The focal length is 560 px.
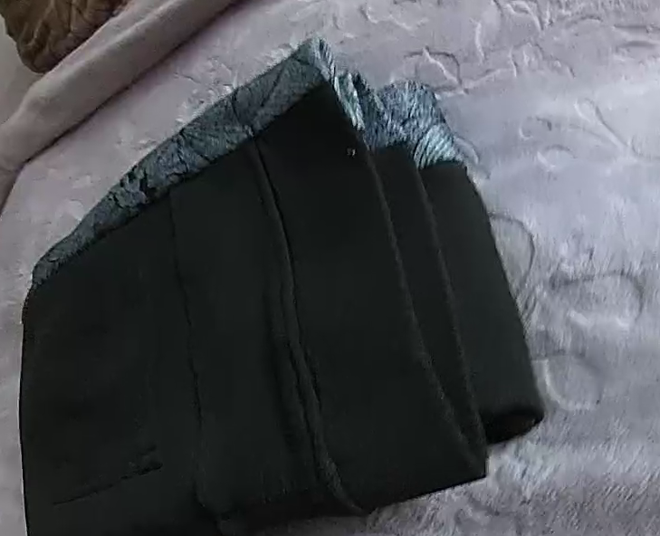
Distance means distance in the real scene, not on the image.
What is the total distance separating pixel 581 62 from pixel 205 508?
0.847 ft

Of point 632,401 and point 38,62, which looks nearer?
point 632,401

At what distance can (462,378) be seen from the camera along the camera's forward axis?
17.5 centimetres

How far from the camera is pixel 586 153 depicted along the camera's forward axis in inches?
8.72

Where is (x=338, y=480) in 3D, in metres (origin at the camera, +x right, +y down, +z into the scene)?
(0.002, 0.068, 0.171)

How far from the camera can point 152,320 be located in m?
0.248

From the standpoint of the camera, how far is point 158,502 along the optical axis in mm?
215

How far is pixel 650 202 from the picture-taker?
196mm

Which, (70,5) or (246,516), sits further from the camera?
(70,5)

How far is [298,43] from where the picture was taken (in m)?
0.325

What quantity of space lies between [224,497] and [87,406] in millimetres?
105

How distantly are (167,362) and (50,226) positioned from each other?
11.12 inches

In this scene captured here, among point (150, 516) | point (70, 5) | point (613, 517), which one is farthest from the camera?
point (70, 5)

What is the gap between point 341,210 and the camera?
0.688 feet

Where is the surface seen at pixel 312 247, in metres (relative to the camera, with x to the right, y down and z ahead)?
(-0.006, -0.008, 0.210)

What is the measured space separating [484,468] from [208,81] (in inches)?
12.53

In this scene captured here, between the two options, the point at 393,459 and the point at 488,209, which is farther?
the point at 488,209

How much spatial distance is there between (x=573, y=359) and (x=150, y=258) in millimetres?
193

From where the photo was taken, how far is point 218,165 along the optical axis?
0.825 ft

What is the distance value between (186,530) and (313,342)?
0.097 m

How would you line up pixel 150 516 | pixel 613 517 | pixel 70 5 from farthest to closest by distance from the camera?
pixel 70 5
pixel 150 516
pixel 613 517

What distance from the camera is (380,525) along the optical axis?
20.9 cm

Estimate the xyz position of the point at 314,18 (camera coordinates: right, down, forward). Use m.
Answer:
(-0.013, -0.157, 0.325)
